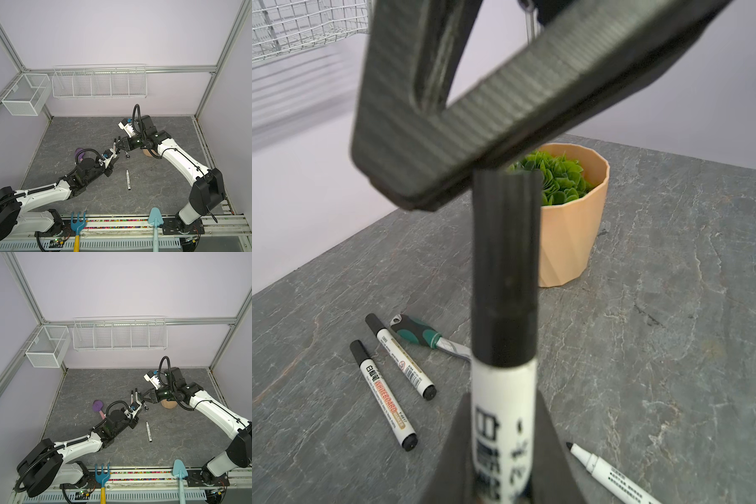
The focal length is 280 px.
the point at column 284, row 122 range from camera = 409 mm
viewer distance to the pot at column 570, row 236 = 290 mm
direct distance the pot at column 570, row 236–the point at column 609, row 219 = 171 mm
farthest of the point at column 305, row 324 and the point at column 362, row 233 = The point at column 362, row 233
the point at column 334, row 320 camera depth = 365 mm
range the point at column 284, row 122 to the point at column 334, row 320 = 289 mm
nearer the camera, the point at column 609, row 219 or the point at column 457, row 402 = The point at column 457, row 402
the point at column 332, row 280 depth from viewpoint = 422 mm
